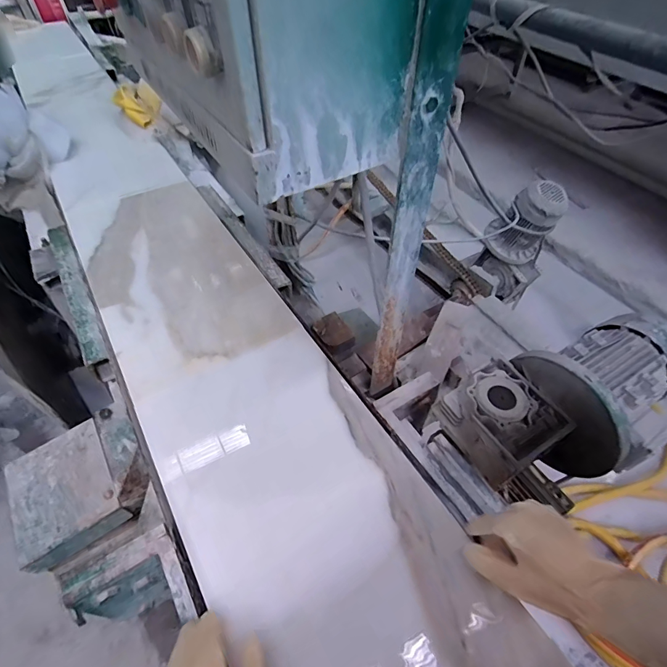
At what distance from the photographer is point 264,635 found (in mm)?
443

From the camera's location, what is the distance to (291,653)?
0.436 meters

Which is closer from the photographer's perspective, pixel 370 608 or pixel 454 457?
pixel 370 608

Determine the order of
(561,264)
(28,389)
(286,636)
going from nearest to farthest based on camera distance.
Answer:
(286,636) → (28,389) → (561,264)

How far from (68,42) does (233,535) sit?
2.148m

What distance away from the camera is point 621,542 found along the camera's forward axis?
1230mm

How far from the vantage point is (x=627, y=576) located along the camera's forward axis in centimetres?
39.5

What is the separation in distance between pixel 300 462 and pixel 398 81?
47.5 centimetres

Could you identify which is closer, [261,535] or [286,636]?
[286,636]

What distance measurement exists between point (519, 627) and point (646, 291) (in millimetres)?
2556

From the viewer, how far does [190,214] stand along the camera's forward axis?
3.097 feet

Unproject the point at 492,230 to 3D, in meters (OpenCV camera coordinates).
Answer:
(0.602, -0.390, 1.509)

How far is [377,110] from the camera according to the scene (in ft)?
1.131

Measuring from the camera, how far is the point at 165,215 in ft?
3.122

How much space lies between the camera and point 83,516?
87.6 centimetres

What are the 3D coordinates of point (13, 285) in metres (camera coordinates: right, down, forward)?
(-1.102, -0.167, 1.373)

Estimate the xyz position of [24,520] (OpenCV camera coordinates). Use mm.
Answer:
(-688, 417, 889)

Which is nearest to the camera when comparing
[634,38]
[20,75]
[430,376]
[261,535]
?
[261,535]

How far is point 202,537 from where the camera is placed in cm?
50.6

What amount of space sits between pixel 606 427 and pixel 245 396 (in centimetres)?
51.2

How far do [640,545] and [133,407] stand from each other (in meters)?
1.467

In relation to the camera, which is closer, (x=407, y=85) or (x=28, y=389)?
(x=407, y=85)

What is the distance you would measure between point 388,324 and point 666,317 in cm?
239.4
